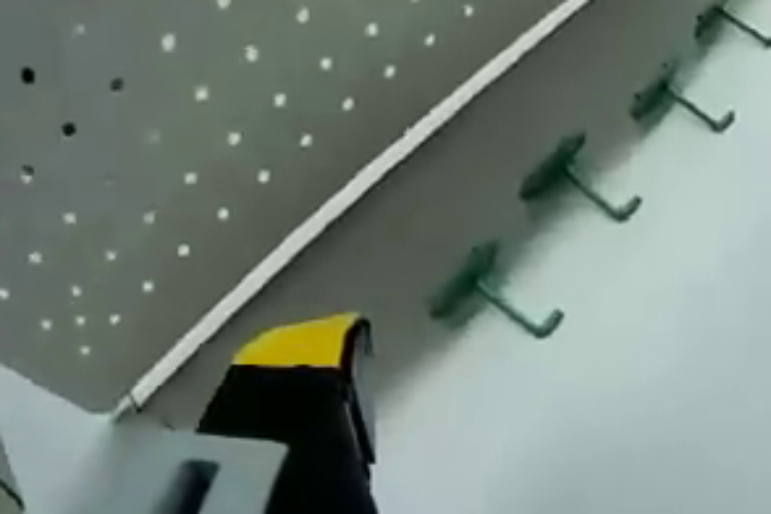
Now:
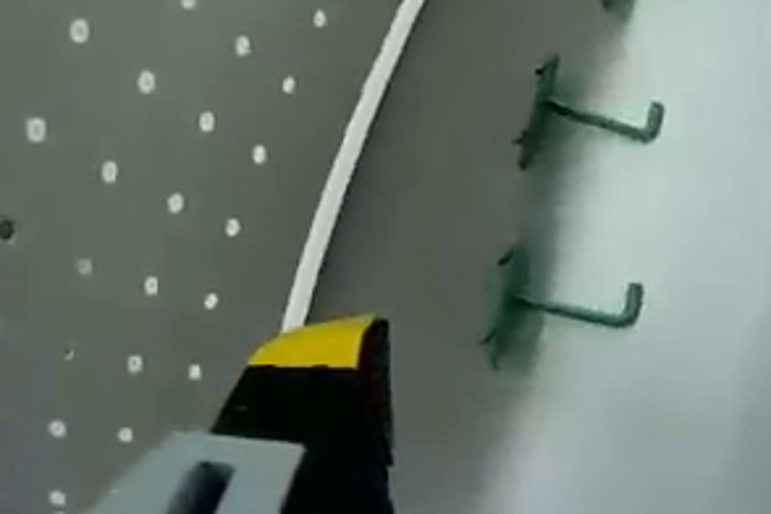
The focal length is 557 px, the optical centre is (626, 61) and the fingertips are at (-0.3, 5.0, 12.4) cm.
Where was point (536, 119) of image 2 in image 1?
[549, 171]
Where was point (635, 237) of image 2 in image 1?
[577, 281]
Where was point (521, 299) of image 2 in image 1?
[477, 283]
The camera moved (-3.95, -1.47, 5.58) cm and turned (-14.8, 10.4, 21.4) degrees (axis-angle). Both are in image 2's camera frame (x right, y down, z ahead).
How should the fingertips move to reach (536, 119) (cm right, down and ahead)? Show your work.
Match in image 1: (549, 171)
Lens distortion: small
With the camera's turn undone = (549, 171) rotated by (14.8, -10.4, -21.4) degrees = (467, 70)
Shift in x = 467 - 536 = -69 px
Pixels from centre = 467 - 626 = -159 px
Depth = (focal length × move right - pixels from centre × move ahead) / shift = (557 × (-3.95) - (-159) × 5.58) / (-69) = (-2200.15 - (-887.22)) / (-69) = -1312.93 / (-69) = 19.0 cm
Right of the camera = (x - centre x) × depth / focal length = (536 - 626) × 19.0 / 557 = -3.1 cm
Down from the camera = (y - centre y) × depth / focal length = (119 - 61) × 19.0 / 557 = 2.0 cm
From the fingertips = (right, down, depth) - fingertips = (-3.1, 2.0, 19.0) - (-0.3, 5.0, 12.4) = (-2.8, -3.0, 6.6) cm
Would closing now pinch that exact spot? no
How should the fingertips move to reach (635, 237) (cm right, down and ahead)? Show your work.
Match in image 1: (577, 281)
Lens distortion: small
With the camera's turn undone = (577, 281) rotated by (14.8, -10.4, -21.4) degrees = (536, 153)
Shift in x = 536 - 635 = -99 px
Pixels from centre = 536 - 626 = -90 px
Depth = (focal length × move right - pixels from centre × move ahead) / shift = (557 × (-3.95) - (-90) × 5.58) / (-99) = (-2200.15 - (-502.2)) / (-99) = -1697.95 / (-99) = 17.2 cm
Right of the camera ≈ 0.3 cm
Down from the camera ≈ 5.6 cm
From the fingertips = (right, down, depth) - fingertips = (0.3, 5.6, 17.2) - (-0.3, 5.0, 12.4) = (0.6, 0.6, 4.8) cm
Would closing now pinch that exact spot? no
